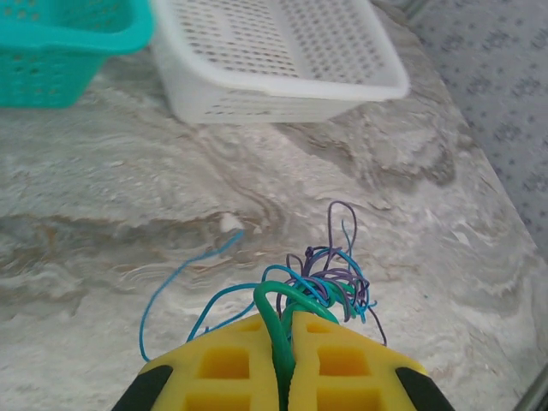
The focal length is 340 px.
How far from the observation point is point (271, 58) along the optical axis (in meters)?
0.411

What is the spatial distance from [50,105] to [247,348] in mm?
259

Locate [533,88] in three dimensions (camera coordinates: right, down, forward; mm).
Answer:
(486, -223, 631)

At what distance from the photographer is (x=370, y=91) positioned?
304 mm

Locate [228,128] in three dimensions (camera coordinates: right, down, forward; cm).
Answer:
(-5.0, -7.8, 33.9)

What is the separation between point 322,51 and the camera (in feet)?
1.359

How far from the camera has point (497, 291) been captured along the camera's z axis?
0.473 meters

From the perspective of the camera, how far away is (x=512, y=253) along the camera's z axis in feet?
1.781

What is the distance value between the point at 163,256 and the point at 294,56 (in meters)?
0.314

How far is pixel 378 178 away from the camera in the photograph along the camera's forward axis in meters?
0.436

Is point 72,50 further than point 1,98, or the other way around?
point 1,98

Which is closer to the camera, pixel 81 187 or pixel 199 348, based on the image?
pixel 199 348

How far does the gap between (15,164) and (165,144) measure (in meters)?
0.108

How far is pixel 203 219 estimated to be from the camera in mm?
284

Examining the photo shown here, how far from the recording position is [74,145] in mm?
253

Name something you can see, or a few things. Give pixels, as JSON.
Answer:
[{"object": "tangled cables", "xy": [330, 278]}, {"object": "green cable", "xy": [261, 312]}]

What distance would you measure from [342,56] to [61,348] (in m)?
0.388

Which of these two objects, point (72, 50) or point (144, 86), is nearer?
point (72, 50)
